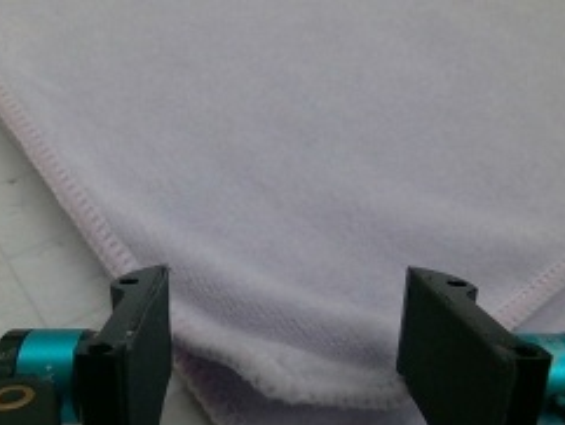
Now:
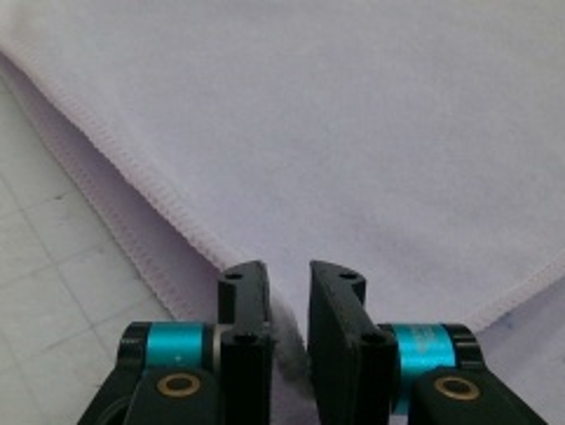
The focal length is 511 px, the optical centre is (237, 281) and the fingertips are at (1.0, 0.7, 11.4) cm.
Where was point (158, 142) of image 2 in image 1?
[127, 119]
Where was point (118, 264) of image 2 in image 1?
[80, 259]
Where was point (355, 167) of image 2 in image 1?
[346, 151]
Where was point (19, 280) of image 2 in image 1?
out of view
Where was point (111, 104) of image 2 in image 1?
[71, 75]
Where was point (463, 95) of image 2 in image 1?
[459, 73]
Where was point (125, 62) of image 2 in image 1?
[90, 27]
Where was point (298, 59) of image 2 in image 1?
[283, 31]
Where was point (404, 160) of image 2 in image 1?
[398, 144]
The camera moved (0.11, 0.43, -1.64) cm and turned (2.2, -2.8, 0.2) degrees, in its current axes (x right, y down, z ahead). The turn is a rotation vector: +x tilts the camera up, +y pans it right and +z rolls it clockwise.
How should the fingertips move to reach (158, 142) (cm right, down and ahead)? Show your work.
Match in image 1: (127, 119)
Lens distortion: small
Corrected for the turn = (127, 119) rotated by (-2.2, 2.8, -0.2) degrees = (153, 142)
Parallax in x = 153 − 158 = -5 px, too small to triangulate
Depth ≈ 17.5 cm
Right of the camera = (x − centre x) × depth / focal length = (158 − 237) × 17.5 / 511 = -2.7 cm
Down from the camera = (y − centre y) × depth / focal length = (142 − 281) × 17.5 / 511 = -4.8 cm
Offset = (right, down, depth) − fingertips = (-2.7, -4.8, 17.5) − (1.0, 0.7, 11.4) = (-3.7, -5.5, 6.1) cm
Would closing now pinch that exact spot? no
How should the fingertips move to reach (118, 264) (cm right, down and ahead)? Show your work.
Match in image 1: (80, 259)
Lens distortion: small
Corrected for the turn = (80, 259) rotated by (-2.2, 2.8, -0.2) degrees = (107, 279)
Parallax in y = 279 − 264 = 15 px
Pixels from centre = 279 − 281 = -2 px
Depth = (focal length × move down − pixels from centre × move ahead) / parallax = (511 × 0.43 − (-2) × (-1.64)) / 15 = (219.73 − 3.28) / 15 = 216.45 / 15 = 14.4 cm
Right of the camera = (x − centre x) × depth / focal length = (118 − 237) × 14.4 / 511 = -3.4 cm
Down from the camera = (y − centre y) × depth / focal length = (264 − 281) × 14.4 / 511 = -0.5 cm
Offset = (right, down, depth) − fingertips = (-3.4, -0.5, 14.4) − (1.0, 0.7, 11.4) = (-4.4, -1.2, 3.0) cm
Would closing now pinch that exact spot? no
